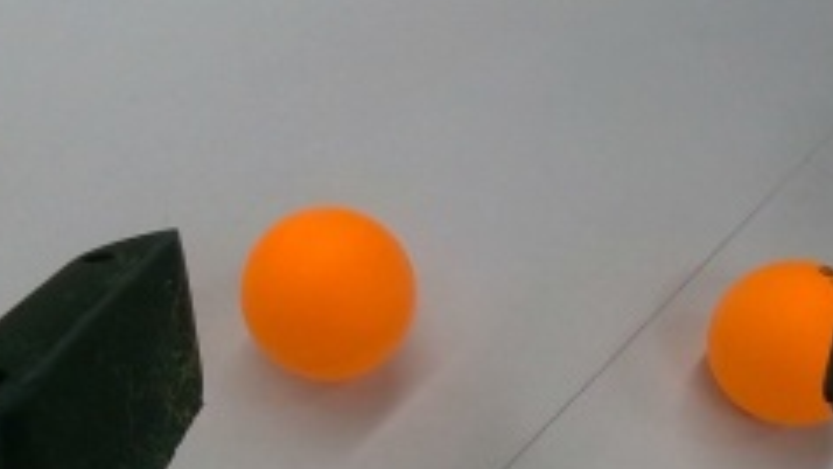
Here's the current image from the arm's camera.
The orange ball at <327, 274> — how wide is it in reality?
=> 3.8 centimetres.
